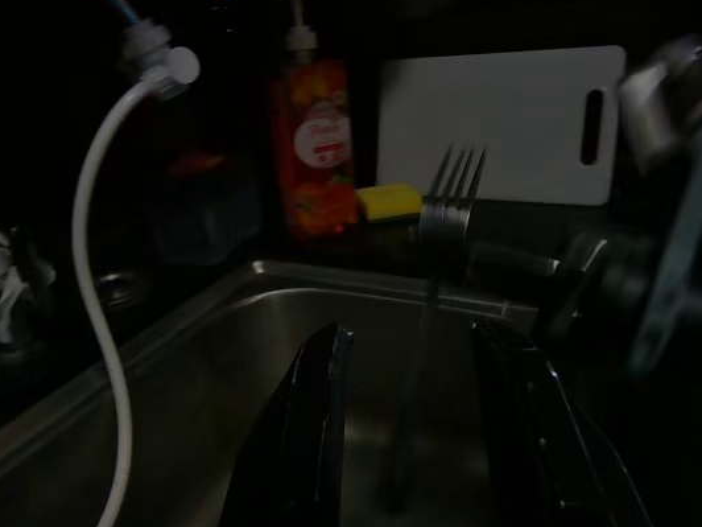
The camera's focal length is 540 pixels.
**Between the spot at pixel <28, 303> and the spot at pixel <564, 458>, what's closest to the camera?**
the spot at pixel <564, 458>

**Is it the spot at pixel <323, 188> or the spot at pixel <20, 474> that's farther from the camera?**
the spot at pixel <323, 188>

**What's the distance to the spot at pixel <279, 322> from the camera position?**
approximately 61.1cm

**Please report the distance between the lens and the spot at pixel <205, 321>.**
approximately 55.8cm

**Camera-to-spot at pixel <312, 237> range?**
approximately 66.3cm

